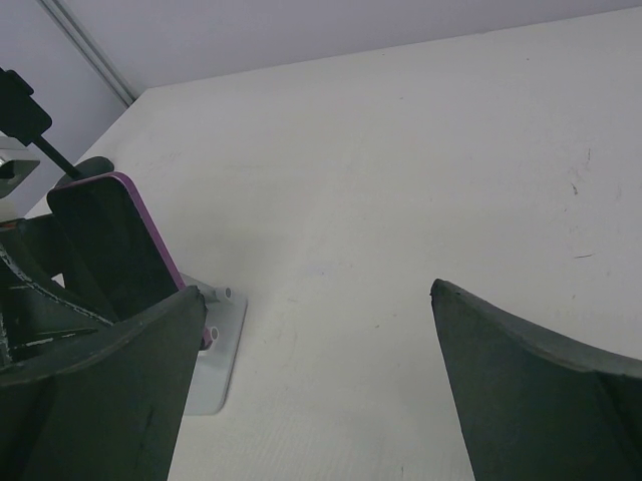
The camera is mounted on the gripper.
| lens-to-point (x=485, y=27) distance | 52.7 cm |
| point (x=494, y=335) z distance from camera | 9.7 cm |
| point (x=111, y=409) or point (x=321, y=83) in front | Point (x=111, y=409) |
